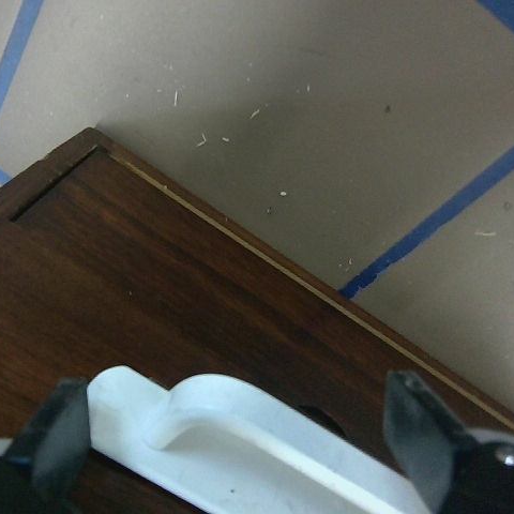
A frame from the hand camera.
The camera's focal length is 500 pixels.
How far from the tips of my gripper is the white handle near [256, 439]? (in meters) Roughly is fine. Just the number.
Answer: 0.02
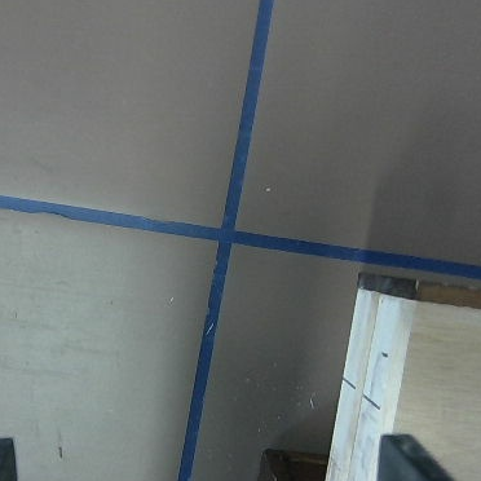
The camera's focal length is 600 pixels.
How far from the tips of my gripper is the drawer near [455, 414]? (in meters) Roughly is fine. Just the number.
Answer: 0.22
